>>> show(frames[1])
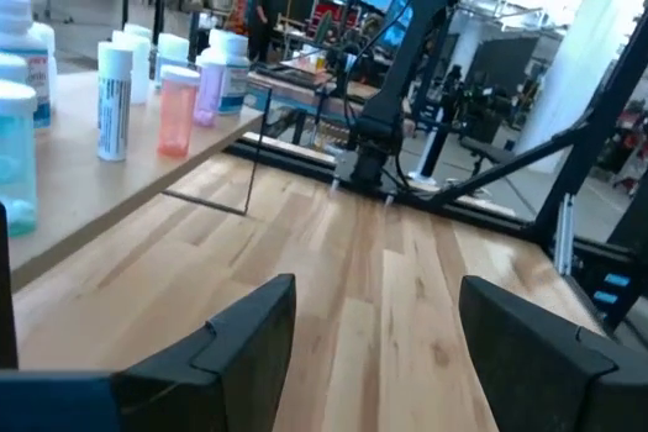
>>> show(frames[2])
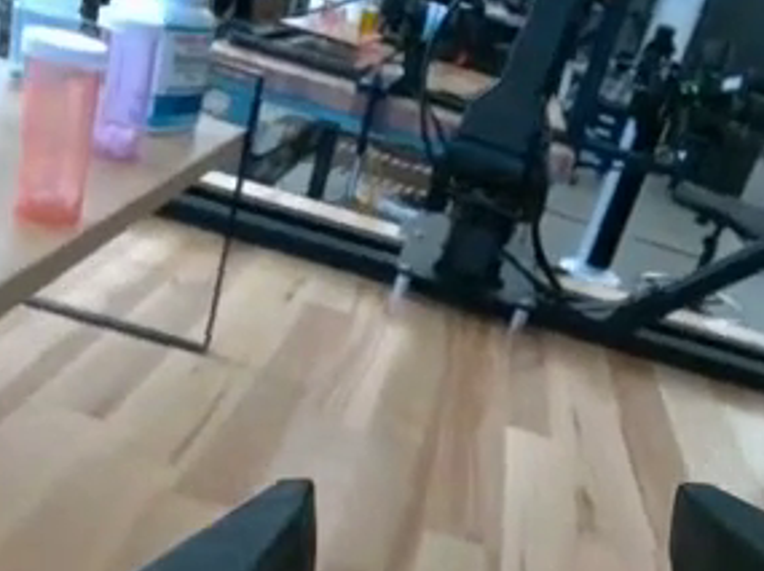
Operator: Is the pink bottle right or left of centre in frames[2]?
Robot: left
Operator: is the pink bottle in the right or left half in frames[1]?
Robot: left
